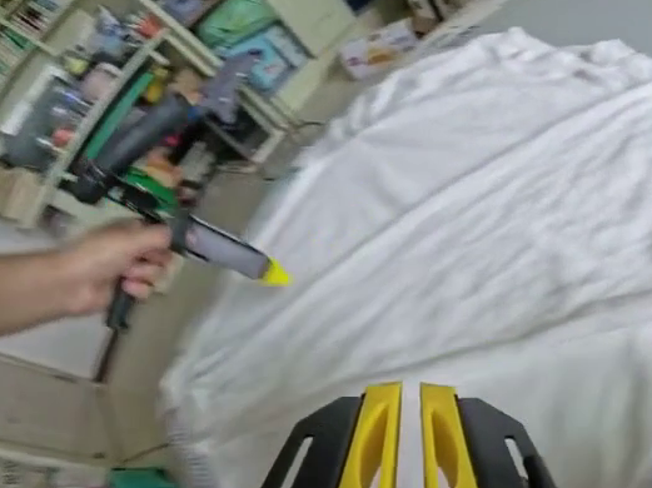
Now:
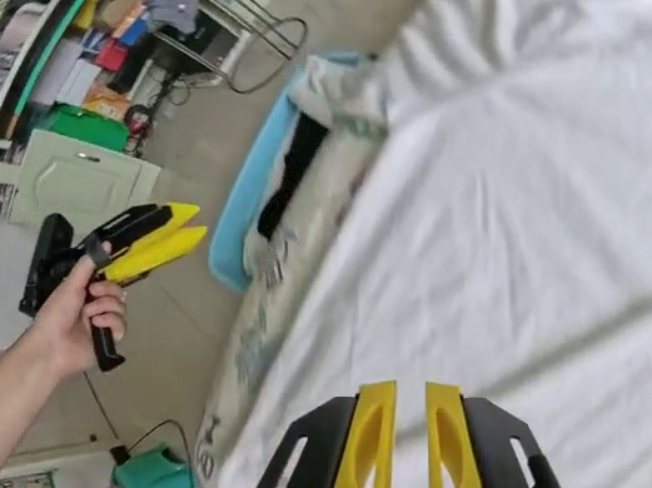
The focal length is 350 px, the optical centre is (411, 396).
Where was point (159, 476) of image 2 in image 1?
[149, 487]
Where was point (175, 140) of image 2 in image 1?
[215, 213]
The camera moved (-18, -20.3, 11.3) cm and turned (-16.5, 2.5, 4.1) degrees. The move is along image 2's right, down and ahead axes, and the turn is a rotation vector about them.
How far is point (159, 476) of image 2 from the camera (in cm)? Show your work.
Same point in image 1: (149, 487)
Lens distortion: too large to triangulate
Estimated depth ≈ 113.2 cm
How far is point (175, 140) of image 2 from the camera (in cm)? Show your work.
Same point in image 1: (215, 213)
Lens distortion: too large to triangulate
Estimated depth ≈ 116.3 cm
